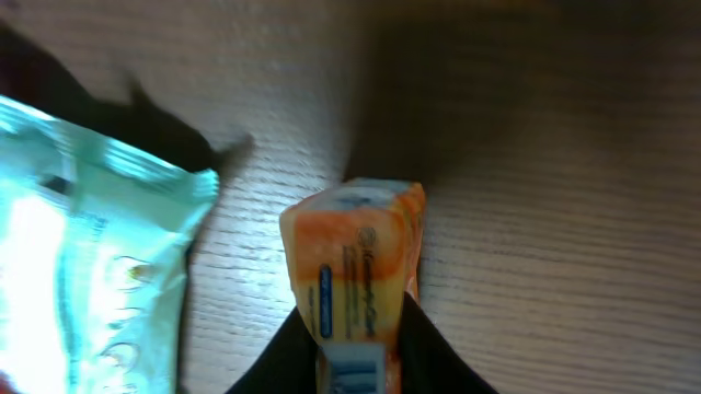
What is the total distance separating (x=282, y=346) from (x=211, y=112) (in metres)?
0.078

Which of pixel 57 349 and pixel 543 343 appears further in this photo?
pixel 543 343

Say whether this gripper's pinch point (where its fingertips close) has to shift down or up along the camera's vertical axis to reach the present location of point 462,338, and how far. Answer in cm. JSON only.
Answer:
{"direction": "down", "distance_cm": 2.0}

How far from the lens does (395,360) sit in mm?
73

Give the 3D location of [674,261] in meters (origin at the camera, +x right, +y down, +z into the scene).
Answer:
(0.111, 0.022, 0.119)

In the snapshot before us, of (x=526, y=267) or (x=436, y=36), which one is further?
(x=526, y=267)

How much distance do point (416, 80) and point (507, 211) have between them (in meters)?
0.052

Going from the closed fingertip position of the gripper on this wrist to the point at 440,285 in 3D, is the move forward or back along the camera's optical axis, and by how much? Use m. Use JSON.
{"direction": "forward", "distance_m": 0.034}

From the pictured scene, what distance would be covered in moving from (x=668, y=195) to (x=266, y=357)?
0.426 feet

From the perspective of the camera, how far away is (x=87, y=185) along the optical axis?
0.317 feet

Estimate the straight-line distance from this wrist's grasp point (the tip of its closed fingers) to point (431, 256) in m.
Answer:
0.044

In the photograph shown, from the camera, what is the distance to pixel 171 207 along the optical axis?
0.336ft

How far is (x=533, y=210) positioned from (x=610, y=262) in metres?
0.034

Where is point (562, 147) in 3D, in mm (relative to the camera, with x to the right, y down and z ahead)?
(67, -15, 109)

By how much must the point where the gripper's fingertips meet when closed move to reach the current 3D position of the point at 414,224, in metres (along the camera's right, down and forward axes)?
(0.018, -0.027, 0.002)

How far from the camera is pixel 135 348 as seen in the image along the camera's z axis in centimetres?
11.7

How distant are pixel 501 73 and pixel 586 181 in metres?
0.045

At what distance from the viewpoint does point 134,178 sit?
102 millimetres

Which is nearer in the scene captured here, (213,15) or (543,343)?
(213,15)

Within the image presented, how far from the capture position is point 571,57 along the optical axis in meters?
0.101

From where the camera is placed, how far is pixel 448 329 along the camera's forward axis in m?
0.135

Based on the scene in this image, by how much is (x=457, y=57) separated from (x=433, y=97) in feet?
0.043

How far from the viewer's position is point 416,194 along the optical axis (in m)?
0.110

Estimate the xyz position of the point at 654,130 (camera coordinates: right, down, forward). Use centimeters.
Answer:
(9.3, -2.0, 10.6)

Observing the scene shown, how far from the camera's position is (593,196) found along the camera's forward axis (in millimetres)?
114
